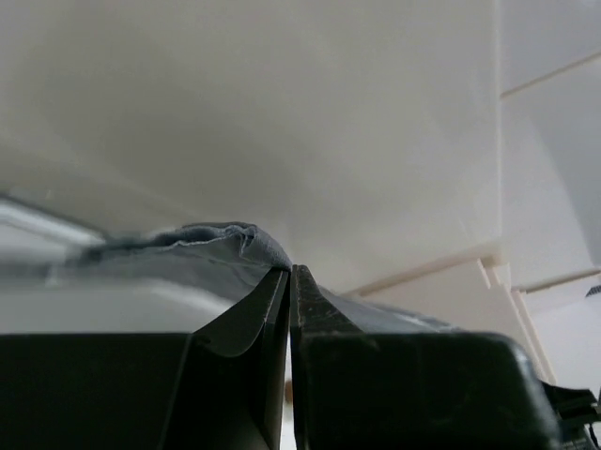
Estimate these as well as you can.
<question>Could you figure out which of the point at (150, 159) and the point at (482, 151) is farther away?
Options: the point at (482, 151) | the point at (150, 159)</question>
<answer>the point at (482, 151)</answer>
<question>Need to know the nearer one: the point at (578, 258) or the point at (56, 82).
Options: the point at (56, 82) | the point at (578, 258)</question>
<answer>the point at (56, 82)</answer>
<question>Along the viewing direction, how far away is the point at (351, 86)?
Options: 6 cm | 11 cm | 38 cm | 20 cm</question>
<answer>38 cm</answer>
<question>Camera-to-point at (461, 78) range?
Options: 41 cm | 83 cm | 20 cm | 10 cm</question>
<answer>41 cm</answer>
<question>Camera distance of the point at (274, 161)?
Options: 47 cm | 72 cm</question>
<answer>47 cm</answer>
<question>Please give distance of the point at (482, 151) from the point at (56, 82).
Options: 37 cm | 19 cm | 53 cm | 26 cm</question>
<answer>53 cm</answer>
